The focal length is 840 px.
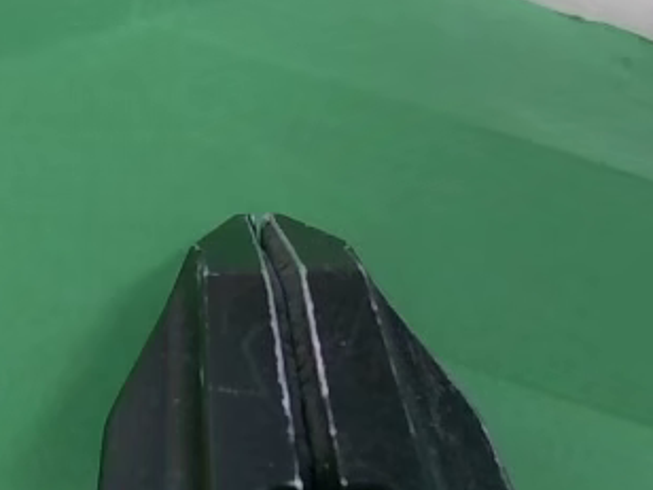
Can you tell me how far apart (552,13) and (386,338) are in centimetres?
12.0

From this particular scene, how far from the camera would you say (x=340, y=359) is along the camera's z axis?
0.220 ft

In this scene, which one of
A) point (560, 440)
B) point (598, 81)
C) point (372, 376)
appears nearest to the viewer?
point (372, 376)

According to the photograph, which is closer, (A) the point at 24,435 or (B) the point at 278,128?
(A) the point at 24,435

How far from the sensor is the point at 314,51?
127mm

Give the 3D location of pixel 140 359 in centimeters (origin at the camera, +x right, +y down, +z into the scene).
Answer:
(-1.6, 1.0, 7.0)

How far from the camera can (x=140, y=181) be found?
0.104m

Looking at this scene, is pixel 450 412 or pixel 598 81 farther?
pixel 598 81

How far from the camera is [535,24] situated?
0.527ft

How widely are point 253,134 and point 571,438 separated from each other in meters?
0.054

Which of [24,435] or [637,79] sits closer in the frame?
[24,435]

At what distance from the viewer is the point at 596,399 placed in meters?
0.104

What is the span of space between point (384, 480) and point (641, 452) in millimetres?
52

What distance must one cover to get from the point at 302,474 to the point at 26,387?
3.9cm

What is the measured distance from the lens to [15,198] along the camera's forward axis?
9.8cm

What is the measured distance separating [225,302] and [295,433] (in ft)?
0.042

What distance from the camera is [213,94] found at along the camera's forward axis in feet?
0.380

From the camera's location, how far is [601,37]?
0.168 metres

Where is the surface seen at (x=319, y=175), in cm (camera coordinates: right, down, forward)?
(-0.1, -0.9, 11.3)

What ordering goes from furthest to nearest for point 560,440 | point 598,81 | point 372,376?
1. point 598,81
2. point 560,440
3. point 372,376

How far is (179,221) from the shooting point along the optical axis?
0.103 m

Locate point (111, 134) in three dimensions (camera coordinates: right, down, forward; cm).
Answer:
(-2.8, -1.5, 10.7)

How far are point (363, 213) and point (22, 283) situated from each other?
45 millimetres
